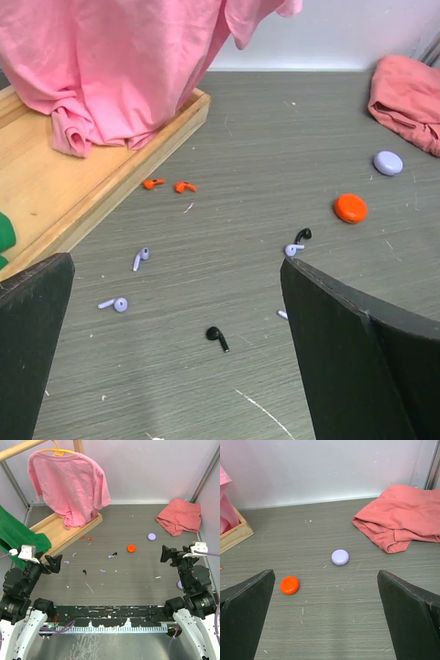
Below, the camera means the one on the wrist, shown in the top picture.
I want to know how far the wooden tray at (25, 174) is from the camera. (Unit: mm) around 497 millimeters
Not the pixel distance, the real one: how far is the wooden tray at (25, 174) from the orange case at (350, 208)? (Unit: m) around 0.479 meters
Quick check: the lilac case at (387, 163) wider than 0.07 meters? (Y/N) N
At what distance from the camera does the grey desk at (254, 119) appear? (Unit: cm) around 65.9 centimeters
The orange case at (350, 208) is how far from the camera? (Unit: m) around 0.546 meters
